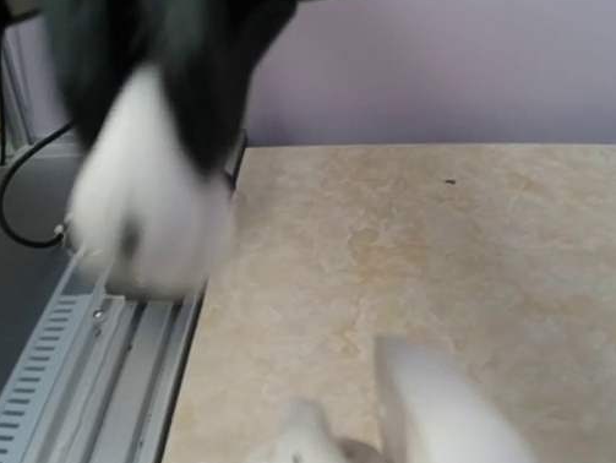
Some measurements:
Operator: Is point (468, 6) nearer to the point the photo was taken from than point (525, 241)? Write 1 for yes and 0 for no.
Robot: 0
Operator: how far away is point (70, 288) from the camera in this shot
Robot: roughly 20in
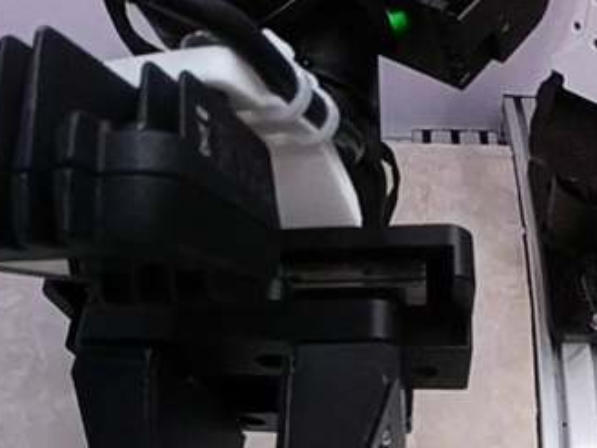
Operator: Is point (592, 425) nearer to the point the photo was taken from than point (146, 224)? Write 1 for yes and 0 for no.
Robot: 0
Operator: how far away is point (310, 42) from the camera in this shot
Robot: roughly 7in
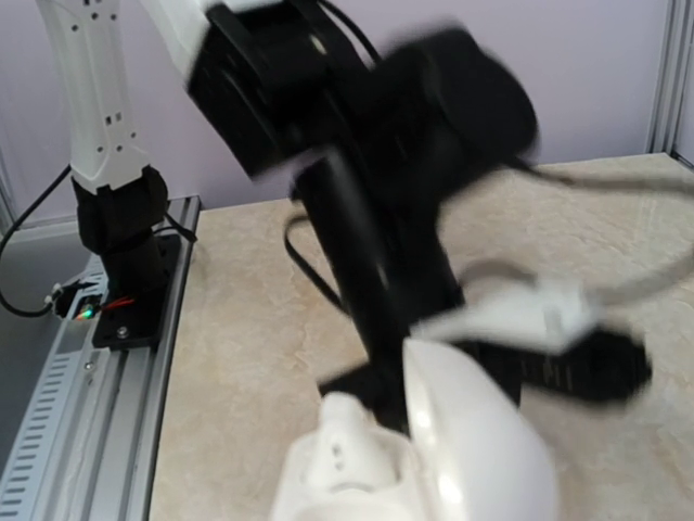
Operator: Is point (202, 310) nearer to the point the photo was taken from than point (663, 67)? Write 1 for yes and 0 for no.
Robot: 1
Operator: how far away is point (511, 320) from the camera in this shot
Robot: roughly 9in
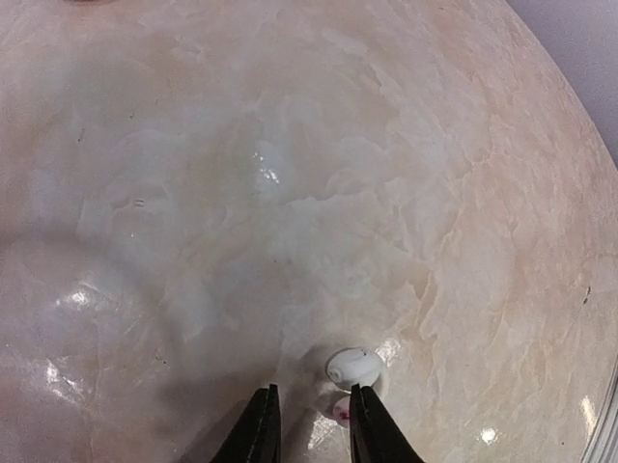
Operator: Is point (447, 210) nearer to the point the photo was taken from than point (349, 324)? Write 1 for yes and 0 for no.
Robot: 0
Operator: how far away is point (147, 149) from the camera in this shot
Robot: roughly 4in
